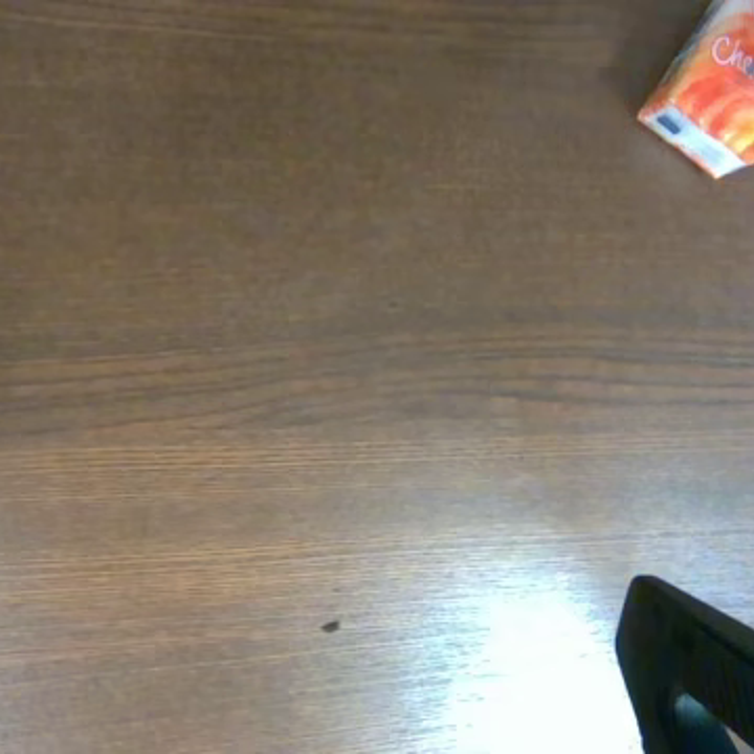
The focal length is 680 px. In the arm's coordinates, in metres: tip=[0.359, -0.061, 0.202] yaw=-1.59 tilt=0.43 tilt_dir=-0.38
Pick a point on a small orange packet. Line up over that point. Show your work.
Small orange packet: at (734, 82)
Going straight down, the gripper lands at: (212, 426)
Offset right in the picture: about 0.233 m
Offset up in the picture: about 0.159 m
Picture right, in the arm's axes = (cos(yaw), sin(yaw)) = (cos(-1.59), sin(-1.59)) = (-0.019, -1.000)
Picture up, in the arm's axes = (-sin(yaw), cos(yaw)) = (1.000, -0.019)
Move = offset right * picture right + offset up * picture up = 0.233 * (-0.019, -1.000) + 0.159 * (1.000, -0.019) = (0.155, -0.236) m
Target = tip + move = (0.359, -0.061) + (0.155, -0.236) = (0.514, -0.297) m
Length of the move = sqrt(0.155^2 + (-0.236)^2) = 0.282 m
Lined up already (within 0.02 m)? 0.282 >= 0.02, so no
